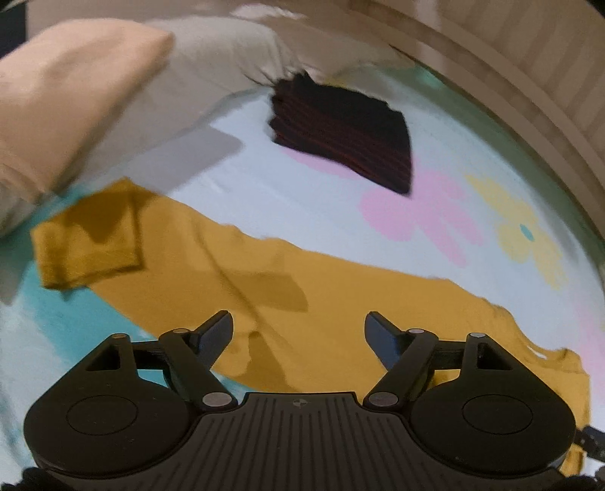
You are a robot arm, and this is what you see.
> Estimate how far from the lens the point at <362, 242> is. Report lengths in cm. Tell me briefly.
From the lens, the point at <362, 242> is about 23.5 cm away.
> Estimate how far from the lens the point at <141, 154> is. Report lengths in cm. Tell me briefly.
From the lens, the point at <141, 154> is about 22.0 cm away.
> Estimate how far from the lens the point at <199, 290> is. Report lengths in cm. Tell me briefly.
From the lens, the point at <199, 290> is about 17.8 cm away.
> Estimate how far from the lens the point at <112, 162> is. Report lengths in cm. Tell me briefly.
From the lens, the point at <112, 162> is about 20.6 cm away.
> Estimate how far from the lens the point at <402, 212> is. Report lengths in cm. Tell me briefly.
From the lens, the point at <402, 212> is about 27.7 cm away.
> Estimate how far from the lens the point at <255, 229> is. Report lengths in cm. Tell me briefly.
From the lens, the point at <255, 229> is about 21.0 cm away.
